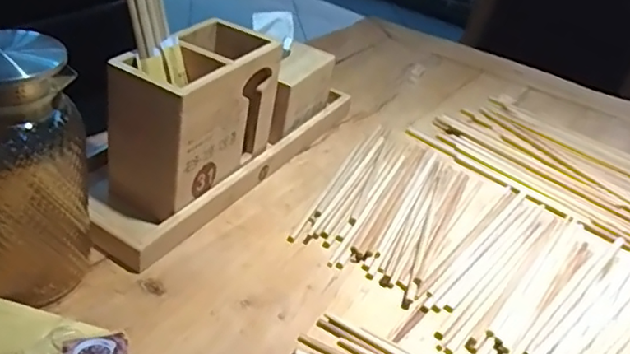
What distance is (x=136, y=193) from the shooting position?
0.552 metres

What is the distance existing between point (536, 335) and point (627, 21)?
114.6 centimetres

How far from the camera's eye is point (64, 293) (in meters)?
0.475

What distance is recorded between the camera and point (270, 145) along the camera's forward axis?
2.231ft

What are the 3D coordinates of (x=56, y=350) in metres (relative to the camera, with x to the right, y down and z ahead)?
(-0.186, 0.126, 0.405)

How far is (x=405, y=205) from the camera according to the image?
2.206 ft

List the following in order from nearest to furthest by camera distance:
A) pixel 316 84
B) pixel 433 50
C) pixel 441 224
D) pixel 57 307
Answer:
1. pixel 57 307
2. pixel 441 224
3. pixel 316 84
4. pixel 433 50

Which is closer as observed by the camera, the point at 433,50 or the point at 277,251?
the point at 277,251

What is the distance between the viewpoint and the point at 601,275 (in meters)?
0.640

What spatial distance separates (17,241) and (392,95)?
59.4 centimetres

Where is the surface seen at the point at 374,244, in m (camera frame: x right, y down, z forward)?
(0.055, 0.066, 0.606)

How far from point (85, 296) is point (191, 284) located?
9.3 centimetres

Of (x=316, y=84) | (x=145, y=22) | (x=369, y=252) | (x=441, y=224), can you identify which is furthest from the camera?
(x=316, y=84)

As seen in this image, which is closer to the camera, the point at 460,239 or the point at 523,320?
the point at 523,320

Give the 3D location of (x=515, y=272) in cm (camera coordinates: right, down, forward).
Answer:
(18.6, 9.1, 61.5)

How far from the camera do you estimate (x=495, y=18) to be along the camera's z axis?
159.0cm

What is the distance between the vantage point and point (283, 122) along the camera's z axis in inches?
27.24

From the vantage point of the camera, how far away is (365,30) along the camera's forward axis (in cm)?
110.0

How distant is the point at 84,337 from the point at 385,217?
1.119 feet

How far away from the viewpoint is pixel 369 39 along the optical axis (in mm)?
1066

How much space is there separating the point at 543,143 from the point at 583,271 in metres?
0.265

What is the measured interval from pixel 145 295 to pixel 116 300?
26 millimetres

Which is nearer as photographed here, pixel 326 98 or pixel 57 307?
pixel 57 307
